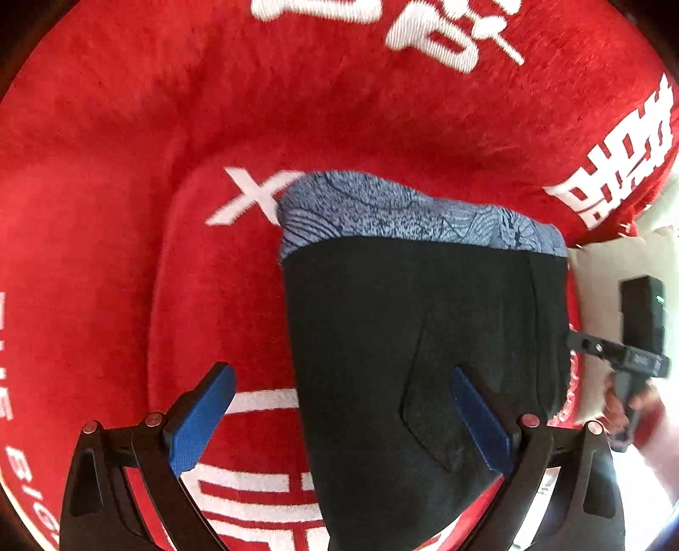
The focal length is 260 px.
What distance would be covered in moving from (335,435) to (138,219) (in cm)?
19.3

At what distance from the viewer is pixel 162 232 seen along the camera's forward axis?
0.524 ft

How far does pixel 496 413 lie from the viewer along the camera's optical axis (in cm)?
6.8

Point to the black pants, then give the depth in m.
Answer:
[403, 339], 0.112 m

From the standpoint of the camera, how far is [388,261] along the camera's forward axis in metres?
0.114

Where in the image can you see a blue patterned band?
(403, 212)

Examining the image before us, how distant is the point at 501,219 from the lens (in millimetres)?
158

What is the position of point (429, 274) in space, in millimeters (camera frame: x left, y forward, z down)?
(-42, 122, -7)

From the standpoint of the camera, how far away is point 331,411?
10.0 centimetres

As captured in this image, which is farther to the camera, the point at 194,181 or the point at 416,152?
the point at 416,152

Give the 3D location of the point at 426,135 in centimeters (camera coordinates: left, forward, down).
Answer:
(-7.0, 18.1, -12.7)

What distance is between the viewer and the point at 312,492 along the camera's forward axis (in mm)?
132

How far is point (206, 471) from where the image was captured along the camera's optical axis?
5.10 inches

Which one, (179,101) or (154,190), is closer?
(179,101)

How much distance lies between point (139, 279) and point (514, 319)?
0.262m

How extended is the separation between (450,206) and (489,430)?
115 mm

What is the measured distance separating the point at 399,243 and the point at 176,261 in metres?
0.148

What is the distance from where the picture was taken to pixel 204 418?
0.077 metres

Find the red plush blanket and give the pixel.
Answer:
(127, 170)

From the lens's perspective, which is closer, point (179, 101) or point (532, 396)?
point (179, 101)
